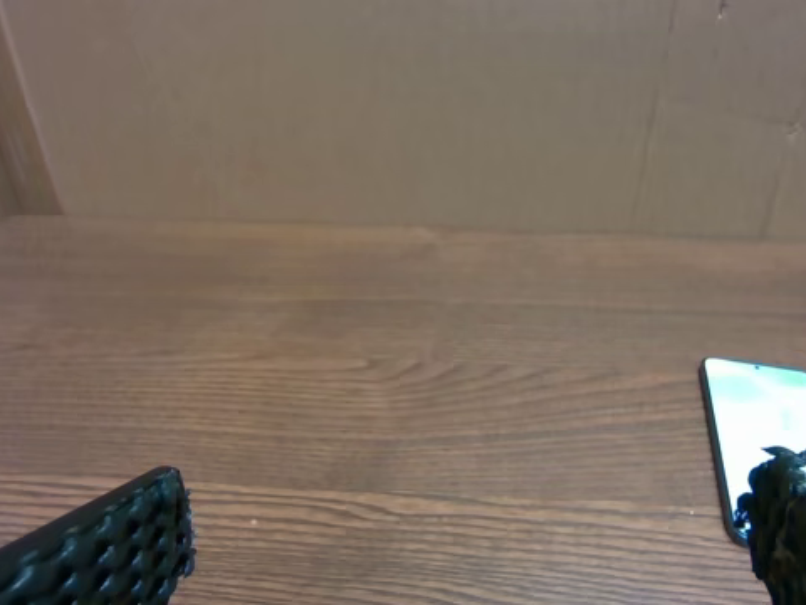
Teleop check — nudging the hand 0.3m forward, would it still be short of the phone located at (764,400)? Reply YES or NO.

NO

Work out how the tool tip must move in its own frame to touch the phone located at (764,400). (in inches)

Shift 8.1in right, 5.6in down and 8.8in forward.

